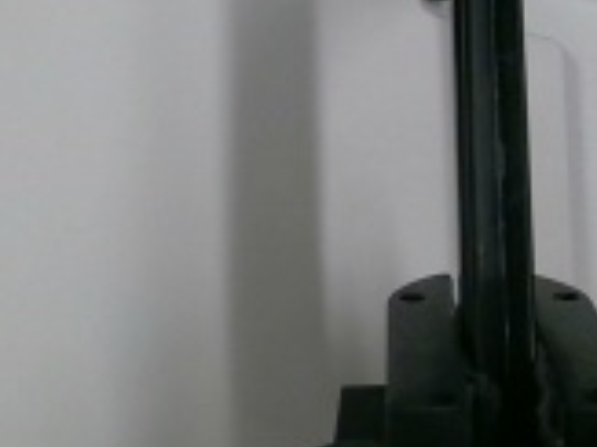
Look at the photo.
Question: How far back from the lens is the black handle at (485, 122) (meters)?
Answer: 0.091 metres

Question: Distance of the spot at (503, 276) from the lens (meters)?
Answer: 0.087 metres

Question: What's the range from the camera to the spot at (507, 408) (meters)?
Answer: 0.083 metres

